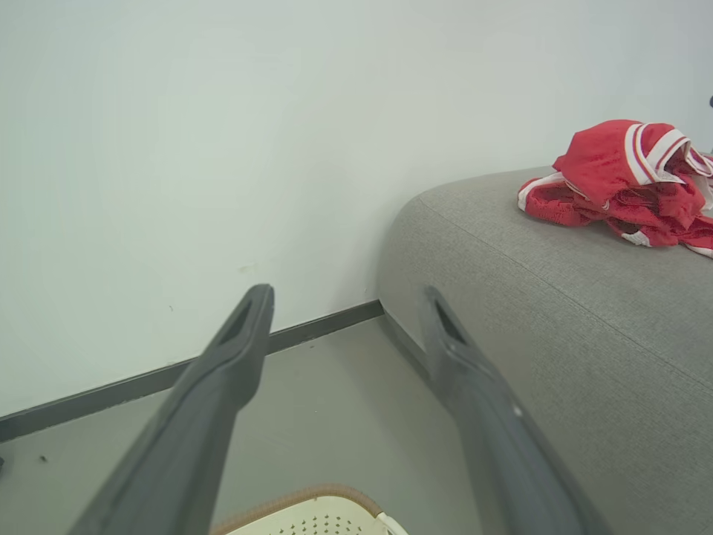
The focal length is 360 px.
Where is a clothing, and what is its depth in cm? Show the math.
Location: (630, 182)
Edges: (626, 239), (650, 123)
Size in pixels = sqrt((650 - 626)^2 + (239 - 123)^2) = 118 px
Physical size: about 13.9 cm
Depth = focal length * physical size / size in pixels = 360 * 13.9 / 118 = 42.4 cm
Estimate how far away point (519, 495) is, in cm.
6.6
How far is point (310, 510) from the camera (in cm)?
40.0
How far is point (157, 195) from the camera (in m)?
0.482
